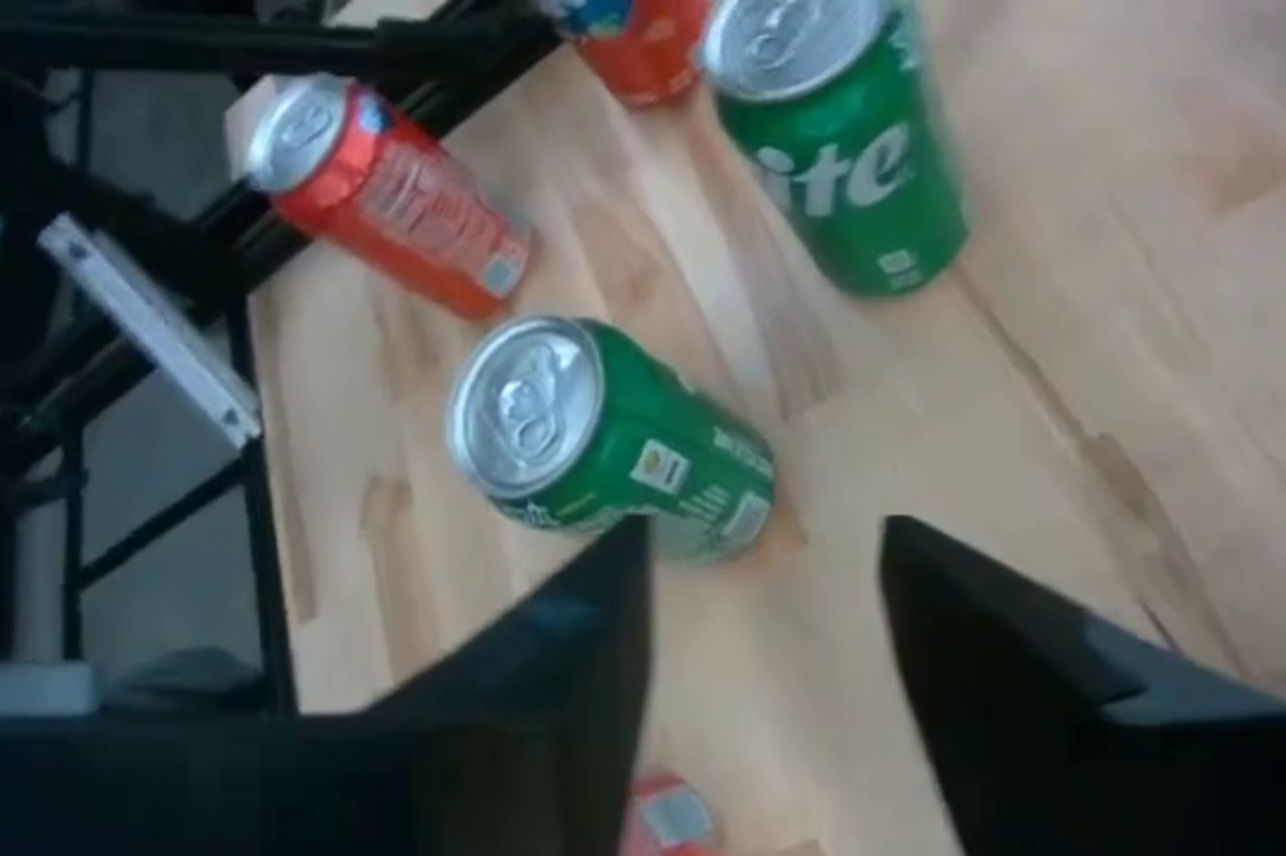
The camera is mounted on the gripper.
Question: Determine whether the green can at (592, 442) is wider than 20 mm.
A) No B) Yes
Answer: B

